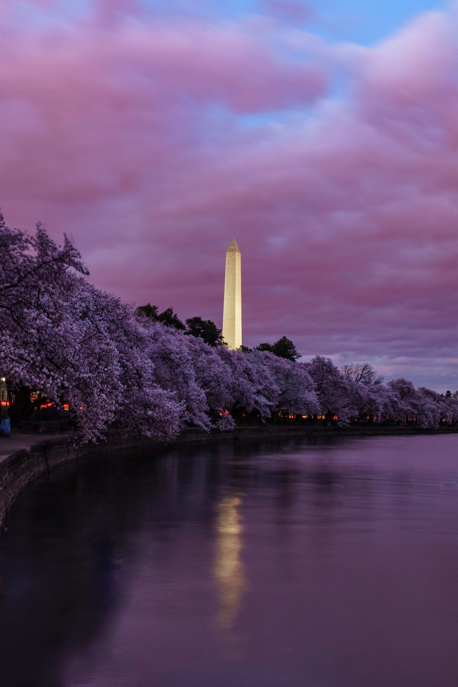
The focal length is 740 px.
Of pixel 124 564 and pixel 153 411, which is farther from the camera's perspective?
pixel 153 411

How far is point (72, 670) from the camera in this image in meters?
9.56

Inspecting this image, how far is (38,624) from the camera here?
11.6 meters

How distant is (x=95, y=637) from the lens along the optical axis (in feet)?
36.0

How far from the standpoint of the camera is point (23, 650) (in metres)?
10.4

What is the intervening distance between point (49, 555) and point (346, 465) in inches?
1486

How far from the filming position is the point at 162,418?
160ft

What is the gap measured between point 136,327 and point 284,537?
3291cm

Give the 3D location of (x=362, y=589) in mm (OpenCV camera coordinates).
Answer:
(2607, 4793, 14461)

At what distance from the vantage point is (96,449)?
52094 millimetres

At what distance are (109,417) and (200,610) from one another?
24519 millimetres

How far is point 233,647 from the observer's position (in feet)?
34.3

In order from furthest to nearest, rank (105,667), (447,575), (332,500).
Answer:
1. (332,500)
2. (447,575)
3. (105,667)

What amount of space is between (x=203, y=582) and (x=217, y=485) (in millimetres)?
21398

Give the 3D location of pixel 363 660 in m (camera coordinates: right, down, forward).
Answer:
(1.83, 4.32, 10.09)

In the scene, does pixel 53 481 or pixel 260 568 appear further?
pixel 53 481

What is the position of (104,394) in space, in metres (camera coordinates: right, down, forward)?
(-5.37, 2.21, 32.00)

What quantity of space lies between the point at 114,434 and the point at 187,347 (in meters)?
23.1

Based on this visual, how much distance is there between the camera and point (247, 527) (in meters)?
22.7

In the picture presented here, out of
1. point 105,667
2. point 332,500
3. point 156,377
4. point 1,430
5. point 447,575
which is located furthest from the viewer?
point 156,377

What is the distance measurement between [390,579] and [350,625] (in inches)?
167

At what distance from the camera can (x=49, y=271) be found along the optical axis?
22.1m

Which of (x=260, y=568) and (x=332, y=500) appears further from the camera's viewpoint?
(x=332, y=500)
